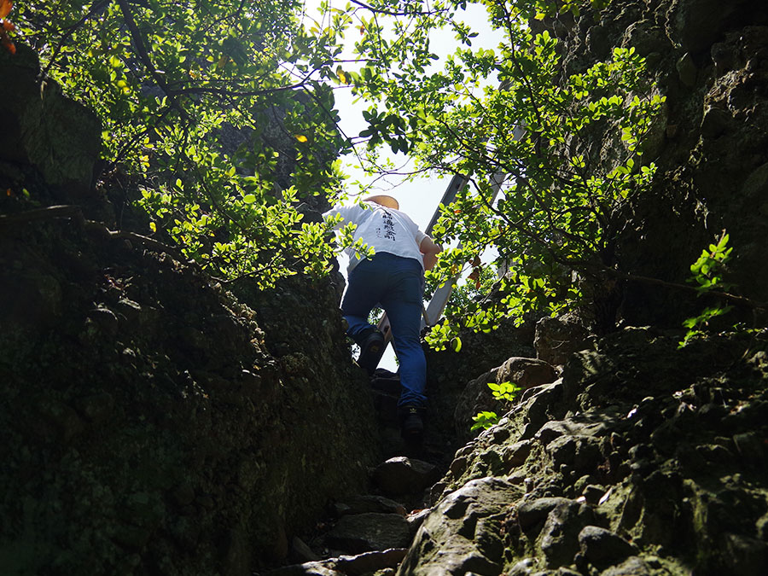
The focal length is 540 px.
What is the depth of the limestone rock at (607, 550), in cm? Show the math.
Opposite edges: (580, 531), (623, 561)
Physical span ~ 14.5 cm
Span in the image = sqrt((623 - 580)**2 + (561 - 531)**2) = 52 px
Distance from the camera = focal length * physical span / span in the image = 540 * 14.5 / 52 = 150.6 cm
